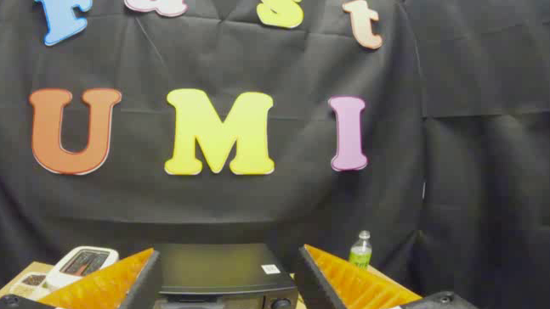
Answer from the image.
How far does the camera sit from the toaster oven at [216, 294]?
It's 39.5 centimeters away.
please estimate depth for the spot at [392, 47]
That's 114.1 centimeters.
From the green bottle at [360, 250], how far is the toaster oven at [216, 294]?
That's roughly 42.6 centimeters.
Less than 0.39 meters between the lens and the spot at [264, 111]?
nope
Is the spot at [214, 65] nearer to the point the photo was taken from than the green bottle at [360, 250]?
nope
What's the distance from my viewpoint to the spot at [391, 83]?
Close to 111.1 centimeters.
